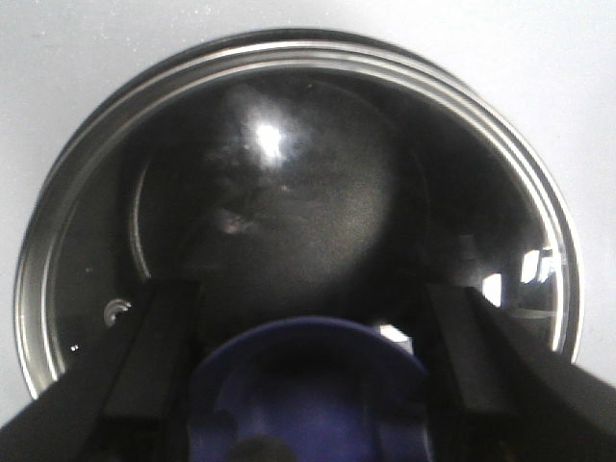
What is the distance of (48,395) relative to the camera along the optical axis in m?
0.074

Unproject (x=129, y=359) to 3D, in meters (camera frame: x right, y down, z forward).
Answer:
(-0.031, 0.026, 0.083)

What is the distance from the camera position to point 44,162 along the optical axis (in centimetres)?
21.7

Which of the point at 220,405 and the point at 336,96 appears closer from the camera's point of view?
the point at 220,405

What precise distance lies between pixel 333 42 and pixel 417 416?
107 millimetres

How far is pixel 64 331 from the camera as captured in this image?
150 millimetres

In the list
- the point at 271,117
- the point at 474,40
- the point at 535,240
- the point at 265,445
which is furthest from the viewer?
the point at 474,40

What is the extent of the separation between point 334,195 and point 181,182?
6.9cm

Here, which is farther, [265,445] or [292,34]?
[292,34]

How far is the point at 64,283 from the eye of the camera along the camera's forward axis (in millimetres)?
153

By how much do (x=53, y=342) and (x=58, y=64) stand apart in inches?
4.79

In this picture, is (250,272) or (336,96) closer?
(336,96)

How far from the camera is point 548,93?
9.10 inches

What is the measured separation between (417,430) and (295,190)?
13.1cm

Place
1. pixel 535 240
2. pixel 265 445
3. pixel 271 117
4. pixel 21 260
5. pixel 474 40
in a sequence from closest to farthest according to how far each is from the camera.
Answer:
1. pixel 265 445
2. pixel 21 260
3. pixel 535 240
4. pixel 271 117
5. pixel 474 40

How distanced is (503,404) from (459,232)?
4.55 inches

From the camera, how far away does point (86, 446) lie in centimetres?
6.7

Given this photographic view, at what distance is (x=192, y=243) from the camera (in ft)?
0.707

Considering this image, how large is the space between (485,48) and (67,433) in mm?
222

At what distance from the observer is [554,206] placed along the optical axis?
15.7cm

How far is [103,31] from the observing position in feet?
0.661

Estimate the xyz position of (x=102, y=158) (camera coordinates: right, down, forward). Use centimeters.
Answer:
(-6.4, -1.6, 14.7)

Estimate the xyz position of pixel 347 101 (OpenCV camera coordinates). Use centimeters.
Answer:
(1.6, -4.5, 19.4)
